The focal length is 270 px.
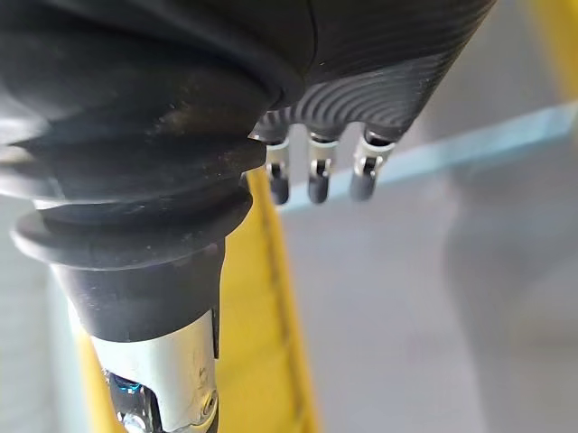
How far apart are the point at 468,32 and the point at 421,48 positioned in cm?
1.2

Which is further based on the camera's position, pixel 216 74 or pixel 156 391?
pixel 156 391

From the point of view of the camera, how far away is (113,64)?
42 millimetres

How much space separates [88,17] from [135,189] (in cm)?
2.6

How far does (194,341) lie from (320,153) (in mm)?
123

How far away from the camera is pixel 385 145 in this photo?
0.148m

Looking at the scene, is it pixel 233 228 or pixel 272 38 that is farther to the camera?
pixel 233 228

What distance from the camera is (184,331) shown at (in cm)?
7.9

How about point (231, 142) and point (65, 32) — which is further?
point (231, 142)

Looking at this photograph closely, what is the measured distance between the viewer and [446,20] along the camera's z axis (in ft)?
0.224

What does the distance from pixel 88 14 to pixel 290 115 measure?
0.075m

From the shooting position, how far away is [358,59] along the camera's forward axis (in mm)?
75

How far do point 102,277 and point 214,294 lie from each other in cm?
3.1

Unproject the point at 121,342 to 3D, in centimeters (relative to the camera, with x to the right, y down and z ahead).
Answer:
(-4.3, 3.1, 7.3)

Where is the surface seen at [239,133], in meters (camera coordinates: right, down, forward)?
(-0.010, -0.022, 0.065)

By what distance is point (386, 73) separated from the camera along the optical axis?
8.3 centimetres

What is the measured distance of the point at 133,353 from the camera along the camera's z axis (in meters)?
0.075

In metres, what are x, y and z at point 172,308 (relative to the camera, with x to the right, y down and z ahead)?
(-0.029, 0.022, 0.073)

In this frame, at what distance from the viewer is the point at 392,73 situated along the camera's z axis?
83 mm

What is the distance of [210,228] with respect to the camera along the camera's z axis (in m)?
0.067

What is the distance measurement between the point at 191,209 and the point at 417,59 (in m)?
0.075
